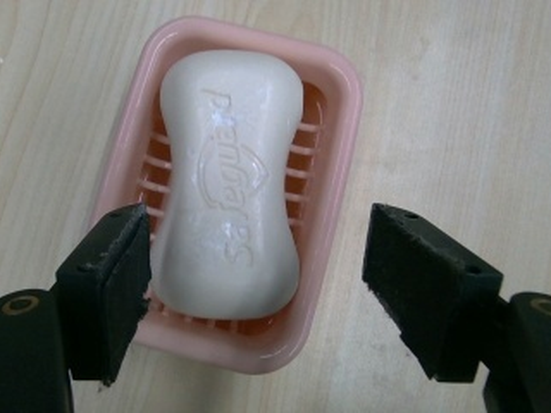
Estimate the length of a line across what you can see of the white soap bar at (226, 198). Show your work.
Actual size ≈ 8.9 cm
Edges: (224, 317), (229, 50)
Size in pixels = √((229 - 224)² + (317 - 50)²) = 267 px
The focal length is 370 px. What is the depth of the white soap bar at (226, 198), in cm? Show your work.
Depth = focal length · actual size / size in pixels = 370 · 8.9 / 267 = 12.3 cm
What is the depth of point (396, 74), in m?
0.170
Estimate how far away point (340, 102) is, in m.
0.138
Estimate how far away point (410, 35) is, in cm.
17.2
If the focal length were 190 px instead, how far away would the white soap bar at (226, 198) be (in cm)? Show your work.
Depth = focal length · actual size / size in pixels = 190 · 8.9 / 267 = 6.3 cm
